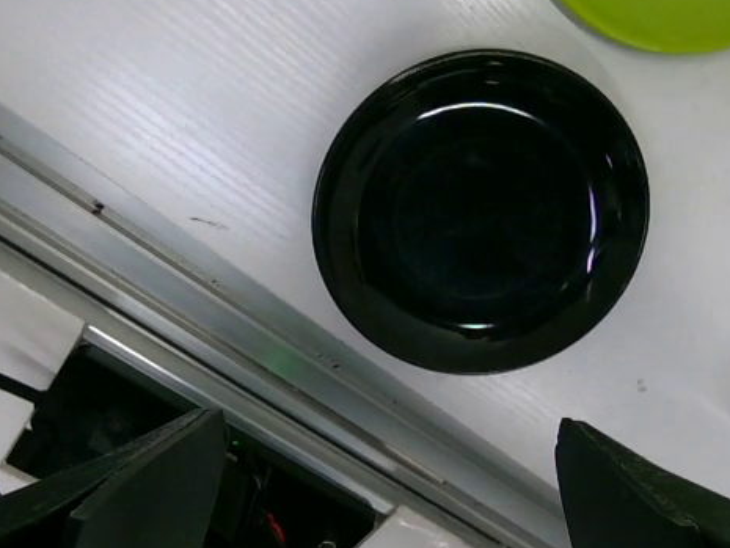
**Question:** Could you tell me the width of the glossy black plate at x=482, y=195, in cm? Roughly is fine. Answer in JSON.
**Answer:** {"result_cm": 15}

